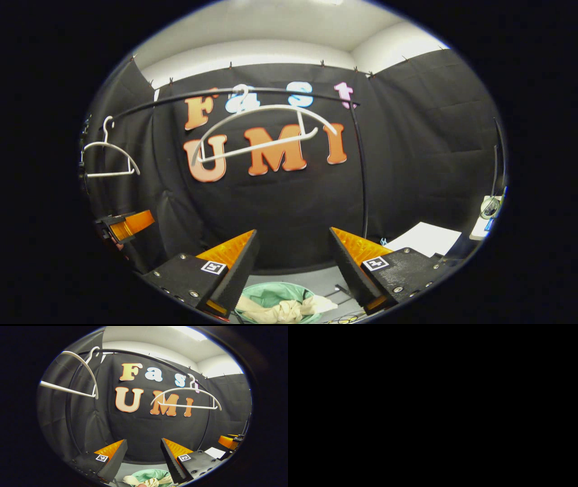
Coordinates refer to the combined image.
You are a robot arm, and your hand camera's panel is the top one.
What distance separates the spot at pixel (269, 245) from the camera?
[A] 1425 millimetres [B] 899 millimetres
B
Please compute the straight-line distance between the black rail at (212, 92) and the spot at pixel (208, 144).
[A] 670 millimetres [B] 1406 millimetres [C] 2952 millimetres
A
depth from camera for the black rail at (212, 92)
[A] 2026 millimetres [B] 275 millimetres [C] 535 millimetres [D] 1041 millimetres
B
Please determine how far apart the spot at pixel (308, 157) and the spot at pixel (270, 57) are.
[A] 746 millimetres [B] 2591 millimetres [C] 1130 millimetres [D] 1711 millimetres
C
For the spot at pixel (270, 57) and the spot at pixel (208, 144), whose distance to the camera is larger?
[A] the spot at pixel (270, 57) [B] the spot at pixel (208, 144)
A
The spot at pixel (280, 85): less than 2100 millimetres from camera?
[A] Yes [B] No
A
Let me know the depth of the spot at pixel (340, 201).
[A] 1777 millimetres [B] 965 millimetres [C] 6024 millimetres [D] 3272 millimetres
B
